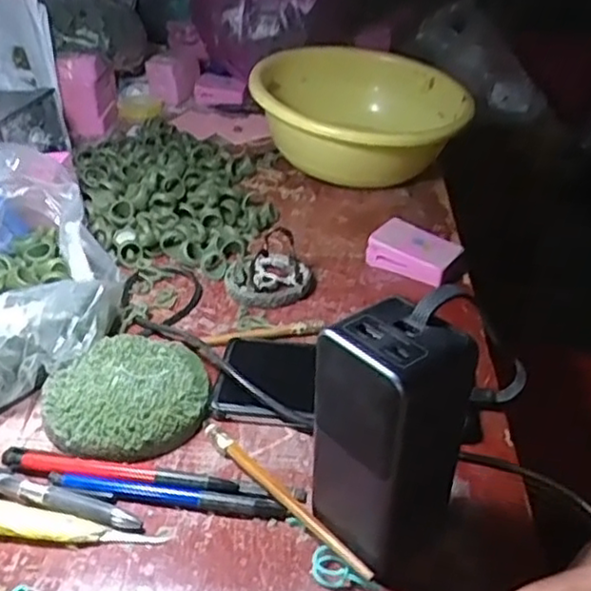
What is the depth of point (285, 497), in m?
0.379
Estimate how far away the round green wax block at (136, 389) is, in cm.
44.8
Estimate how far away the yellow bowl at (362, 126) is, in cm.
76.6
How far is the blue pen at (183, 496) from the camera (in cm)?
38.6
